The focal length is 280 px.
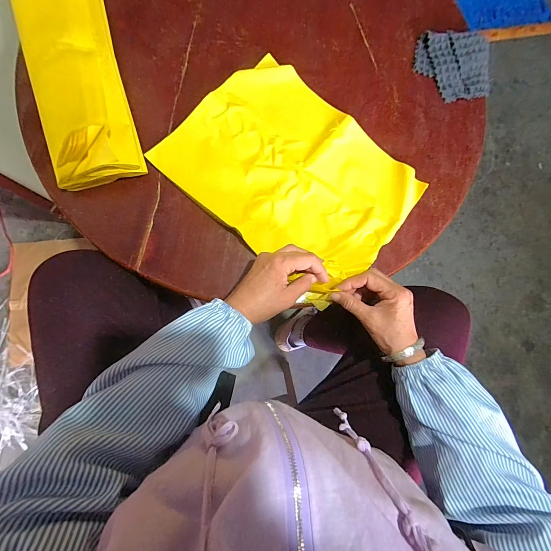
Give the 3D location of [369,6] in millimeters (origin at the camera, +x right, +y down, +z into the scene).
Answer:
(164, -470, 483)

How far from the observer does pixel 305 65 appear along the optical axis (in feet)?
1.495

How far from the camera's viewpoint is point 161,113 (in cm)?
41.6

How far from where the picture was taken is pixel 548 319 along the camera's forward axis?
1.012 meters

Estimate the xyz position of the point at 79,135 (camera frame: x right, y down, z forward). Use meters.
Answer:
(-0.243, -0.173, 0.342)

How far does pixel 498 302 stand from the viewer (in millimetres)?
991

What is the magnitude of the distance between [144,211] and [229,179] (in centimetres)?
13.0

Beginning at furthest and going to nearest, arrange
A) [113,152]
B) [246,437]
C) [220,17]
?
[220,17], [113,152], [246,437]

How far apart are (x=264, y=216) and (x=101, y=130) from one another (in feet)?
0.768

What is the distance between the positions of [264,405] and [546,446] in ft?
4.171

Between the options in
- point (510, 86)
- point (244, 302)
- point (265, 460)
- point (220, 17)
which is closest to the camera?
point (265, 460)

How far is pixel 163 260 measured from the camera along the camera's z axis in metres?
0.387

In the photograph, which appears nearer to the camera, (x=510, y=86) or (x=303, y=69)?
(x=303, y=69)

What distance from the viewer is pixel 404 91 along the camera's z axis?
18.37 inches

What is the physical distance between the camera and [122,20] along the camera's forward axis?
429mm

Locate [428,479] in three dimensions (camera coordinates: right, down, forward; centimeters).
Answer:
(17.9, 23.8, 32.2)

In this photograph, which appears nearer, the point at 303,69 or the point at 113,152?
the point at 113,152

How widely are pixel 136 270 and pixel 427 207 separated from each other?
0.454m

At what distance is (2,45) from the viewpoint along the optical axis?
0.461 meters

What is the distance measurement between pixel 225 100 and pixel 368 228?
0.956 ft

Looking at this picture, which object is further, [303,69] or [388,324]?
[303,69]

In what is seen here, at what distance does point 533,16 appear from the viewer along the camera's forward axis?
0.795m

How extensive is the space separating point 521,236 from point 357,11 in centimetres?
98.5
